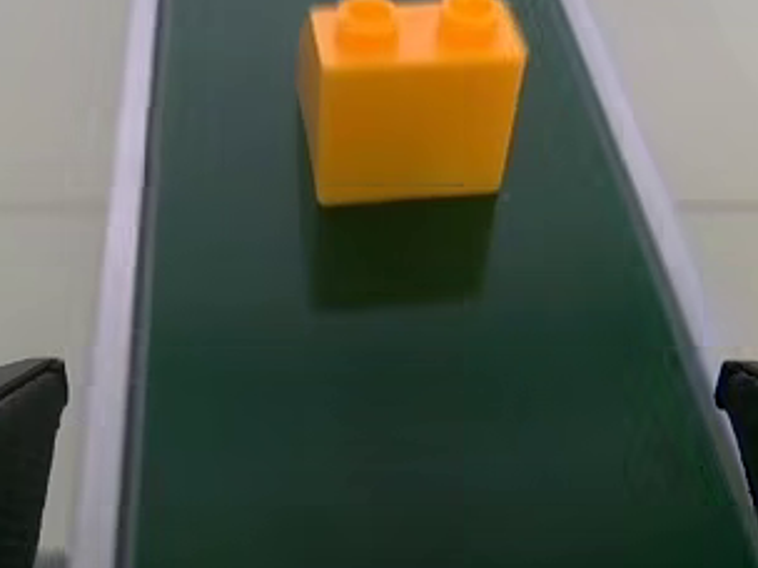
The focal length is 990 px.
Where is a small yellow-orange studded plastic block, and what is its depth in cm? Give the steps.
Position in the image: (410, 90)
Endpoints: (406, 0), (421, 199)
Size in pixels = √((421 - 406)² + (199 - 0)²) = 200 px
Real size ≈ 3.0 cm
Depth = focal length · real size / size in pixels = 990 · 3.0 / 200 = 14.8 cm
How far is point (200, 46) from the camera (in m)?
0.186
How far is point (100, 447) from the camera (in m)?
0.125
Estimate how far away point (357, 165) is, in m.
0.151
